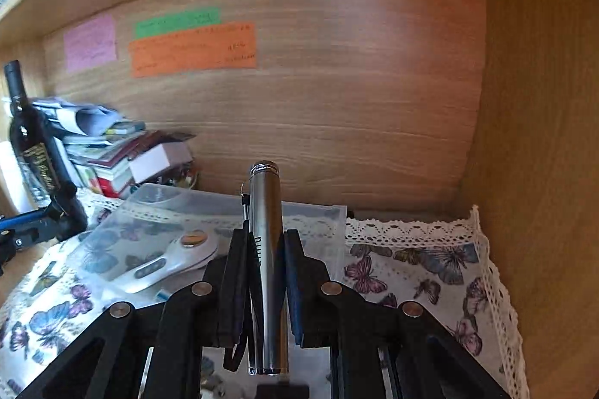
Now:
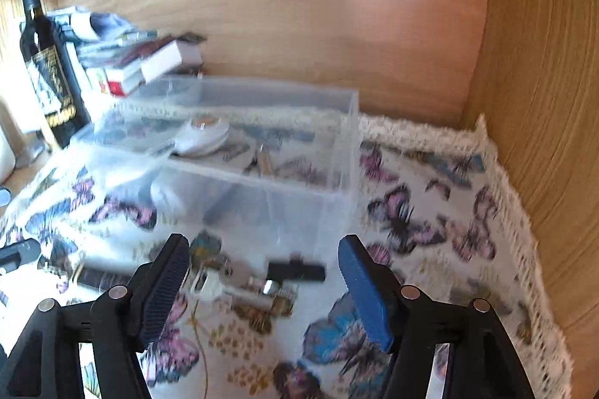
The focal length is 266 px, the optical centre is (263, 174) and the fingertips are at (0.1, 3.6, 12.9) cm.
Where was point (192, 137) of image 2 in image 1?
[181, 255]
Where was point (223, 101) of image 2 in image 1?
[212, 210]
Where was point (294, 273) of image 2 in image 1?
[281, 394]
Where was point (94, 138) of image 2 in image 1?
[88, 240]
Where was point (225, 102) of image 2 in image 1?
[214, 211]
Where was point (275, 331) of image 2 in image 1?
out of view
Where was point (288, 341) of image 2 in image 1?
out of view
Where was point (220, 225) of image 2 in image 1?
[214, 349]
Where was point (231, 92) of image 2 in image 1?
[220, 201]
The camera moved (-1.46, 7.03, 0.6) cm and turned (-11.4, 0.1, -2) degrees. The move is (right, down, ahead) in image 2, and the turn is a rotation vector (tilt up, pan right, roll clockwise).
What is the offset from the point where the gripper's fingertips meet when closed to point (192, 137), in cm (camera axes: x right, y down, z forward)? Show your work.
Same point in image 1: (181, 255)
Lens distortion: too large to triangulate
Estimated depth ≈ 27.8 cm
Right of the camera ≈ -7.7 cm
Down from the camera ≈ -4.0 cm
Offset = (right, down, depth) - fingertips = (-7.7, -4.0, 27.8) - (0.1, 3.6, 12.9) = (-7.8, -7.6, 14.9) cm
Would closing now pinch that exact spot? no
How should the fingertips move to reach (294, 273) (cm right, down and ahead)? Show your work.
Same point in image 1: (281, 394)
Lens distortion: too large to triangulate
Estimated depth ≈ 18.9 cm
Right of the camera ≈ 2.4 cm
Down from the camera ≈ 7.5 cm
Offset = (right, down, depth) - fingertips = (2.4, 7.5, 18.9) - (0.1, 3.6, 12.9) = (2.3, 3.9, 6.0) cm
Would closing now pinch that exact spot? no
